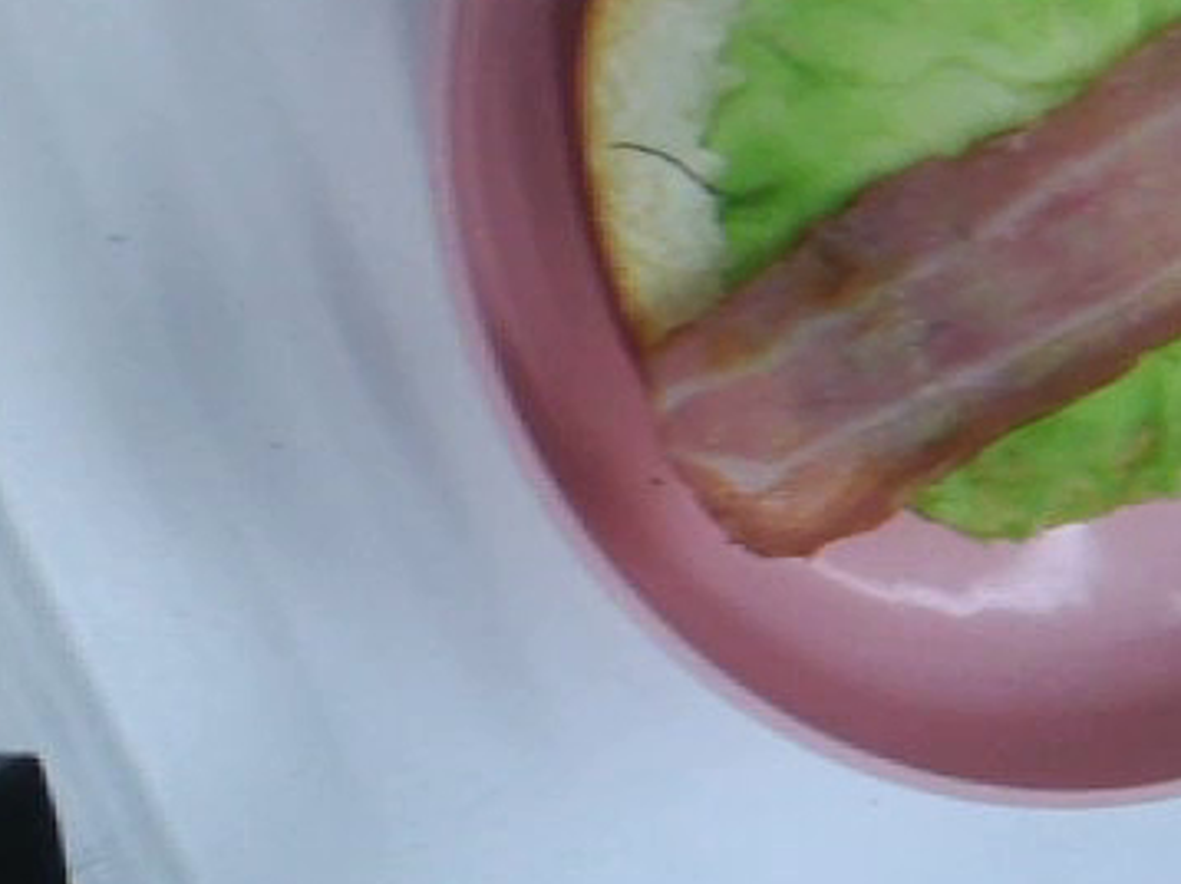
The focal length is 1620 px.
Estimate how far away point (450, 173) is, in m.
0.24
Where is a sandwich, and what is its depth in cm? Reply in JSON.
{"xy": [994, 140], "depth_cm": 25.4}
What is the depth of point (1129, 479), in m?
0.27
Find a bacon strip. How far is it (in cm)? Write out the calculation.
Position in the image: (994, 282)
Endpoints: (981, 144), (1110, 378)
Apparent span = √((1110 − 981)² + (378 − 144)²) = 267 px
Physical span ≈ 4.3 cm
Distance from the camera = focal length × physical span ÷ apparent span = 1620 × 4.3 ÷ 267 = 26.1 cm
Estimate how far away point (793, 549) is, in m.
0.25
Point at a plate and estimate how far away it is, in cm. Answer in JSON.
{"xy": [1149, 651], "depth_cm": 28.9}
